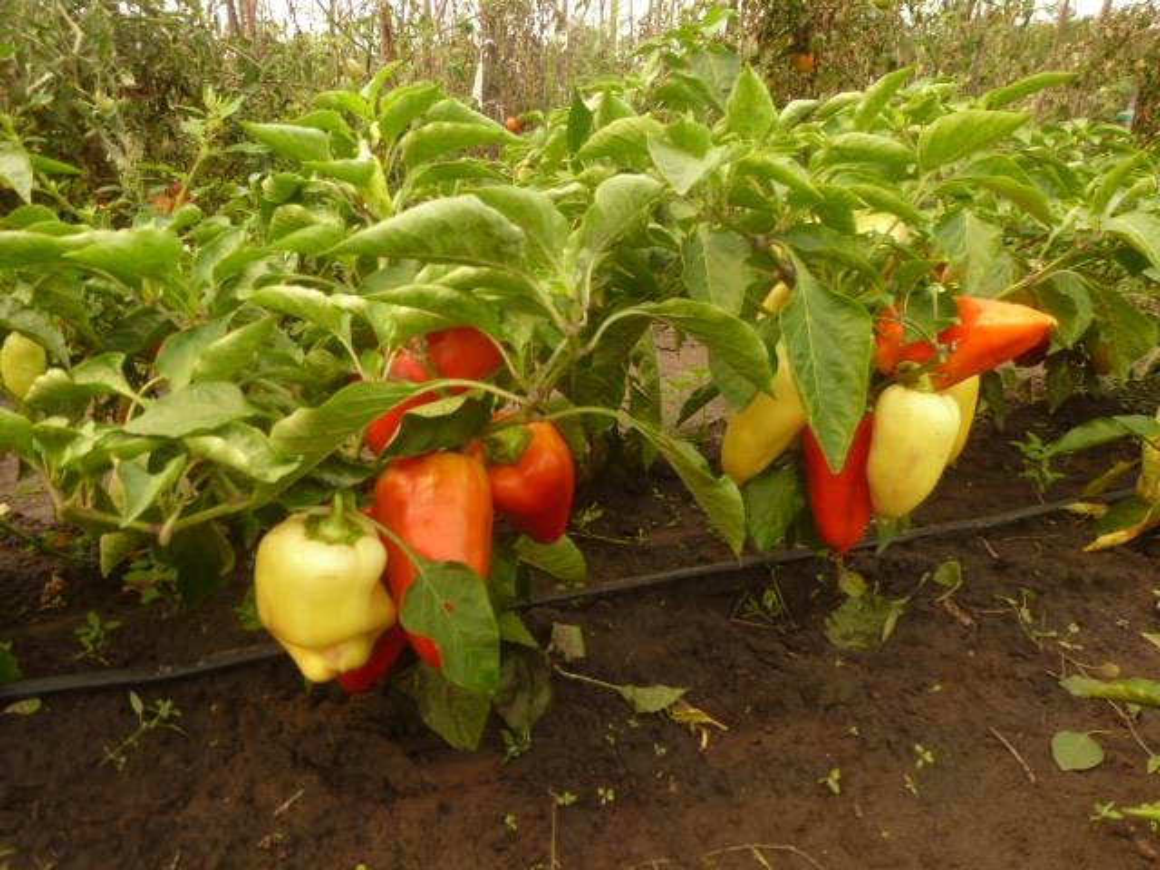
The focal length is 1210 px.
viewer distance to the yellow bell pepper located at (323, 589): 64 cm
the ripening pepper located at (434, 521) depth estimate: 67 cm
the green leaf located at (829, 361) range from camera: 67 cm
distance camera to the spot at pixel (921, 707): 101 cm
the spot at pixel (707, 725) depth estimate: 97 cm
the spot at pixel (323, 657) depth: 67 cm
